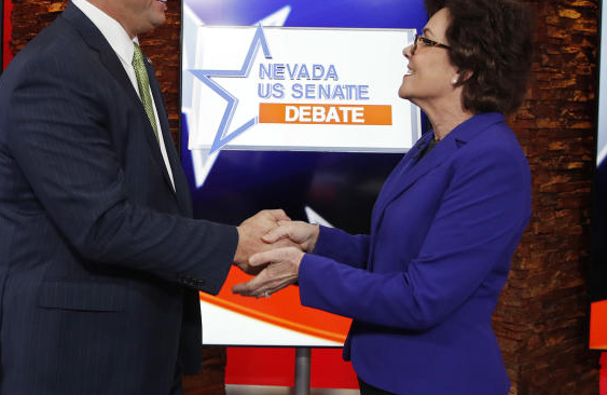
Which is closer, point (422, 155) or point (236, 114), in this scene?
point (422, 155)

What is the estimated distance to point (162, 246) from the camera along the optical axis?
181 cm

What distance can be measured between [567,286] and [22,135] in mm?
3051

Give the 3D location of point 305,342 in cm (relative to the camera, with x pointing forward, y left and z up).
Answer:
(383, -1, -61)

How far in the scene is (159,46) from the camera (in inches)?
155

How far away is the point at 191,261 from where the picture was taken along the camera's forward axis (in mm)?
1855

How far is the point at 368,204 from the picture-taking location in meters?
3.79

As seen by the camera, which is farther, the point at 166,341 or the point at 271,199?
the point at 271,199

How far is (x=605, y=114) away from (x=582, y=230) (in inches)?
25.0

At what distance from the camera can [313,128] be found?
3.71 meters

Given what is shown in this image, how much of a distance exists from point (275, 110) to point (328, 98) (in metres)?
0.22

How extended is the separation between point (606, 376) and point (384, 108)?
6.22 ft

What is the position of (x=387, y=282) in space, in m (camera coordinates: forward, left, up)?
(1.84, -0.17, -0.17)

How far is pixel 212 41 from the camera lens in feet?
12.1

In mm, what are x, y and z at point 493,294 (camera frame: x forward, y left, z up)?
(1913, -398, -202)

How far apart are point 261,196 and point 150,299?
188 cm

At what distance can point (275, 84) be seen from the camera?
12.1 ft

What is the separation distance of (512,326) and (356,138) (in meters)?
1.13

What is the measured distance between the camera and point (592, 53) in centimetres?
424

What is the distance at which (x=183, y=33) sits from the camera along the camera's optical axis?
145 inches

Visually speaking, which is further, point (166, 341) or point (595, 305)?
point (595, 305)
